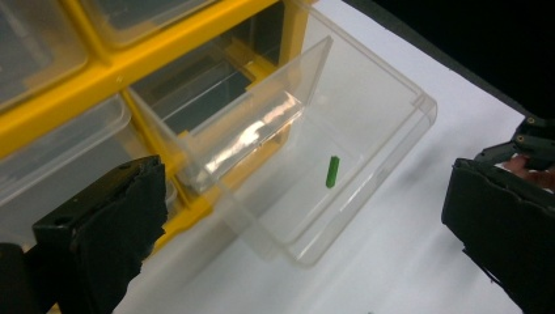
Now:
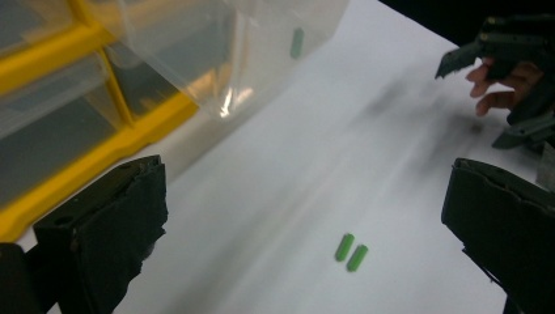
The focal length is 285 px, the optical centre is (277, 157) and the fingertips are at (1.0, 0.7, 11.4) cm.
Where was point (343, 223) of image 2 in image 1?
[369, 303]
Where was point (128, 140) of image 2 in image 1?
[187, 221]
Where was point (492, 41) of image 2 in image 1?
[528, 144]
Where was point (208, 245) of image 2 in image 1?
out of view
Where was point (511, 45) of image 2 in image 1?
[548, 150]
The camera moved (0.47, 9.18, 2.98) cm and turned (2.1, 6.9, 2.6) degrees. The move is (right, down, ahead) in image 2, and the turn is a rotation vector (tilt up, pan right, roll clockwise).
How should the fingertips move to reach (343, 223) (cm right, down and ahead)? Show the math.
In image 1: (369, 303)
Lens distortion: small
Corrected for the turn = (369, 303) rotated by (-2.1, -6.9, -2.6) degrees = (340, 308)
Parallax in y = 308 − 223 = 85 px
Pixels from centre = 308 − 157 = 151 px
Depth = (focal length × move down − pixels from centre × move ahead) / parallax = (285 × 9.18 − 151 × 2.98) / 85 = (2616.3 − 449.98) / 85 = 2166.32 / 85 = 25.5 cm
Right of the camera = (x − centre x) × depth / focal length = (343 − 277) × 25.5 / 285 = 5.9 cm
Down from the camera = (y − centre y) × depth / focal length = (223 − 157) × 25.5 / 285 = 5.9 cm
From the fingertips = (right, down, depth) − fingertips = (5.9, 5.9, 25.5) − (1.0, 0.7, 11.4) = (4.9, 5.2, 14.1) cm
Would the fingertips close on that exact spot? no
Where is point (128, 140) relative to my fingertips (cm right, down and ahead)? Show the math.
In image 1: (187, 221)
Lens distortion: small
Corrected for the turn = (187, 221) rotated by (-2.1, -6.9, -2.6) degrees = (150, 240)
Parallax in y = 240 − 140 = 100 px
Pixels from centre = 240 − 157 = 83 px
Depth = (focal length × move down − pixels from centre × move ahead) / parallax = (285 × 9.18 − 83 × 2.98) / 100 = (2616.3 − 247.34) / 100 = 2368.96 / 100 = 23.7 cm
Right of the camera = (x − centre x) × depth / focal length = (128 − 277) × 23.7 / 285 = -12.4 cm
Down from the camera = (y − centre y) × depth / focal length = (140 − 157) × 23.7 / 285 = -1.4 cm
From the fingertips = (right, down, depth) − fingertips = (-12.4, -1.4, 23.7) − (1.0, 0.7, 11.4) = (-13.4, -2.1, 12.3) cm
Would the fingertips close on that exact spot? no
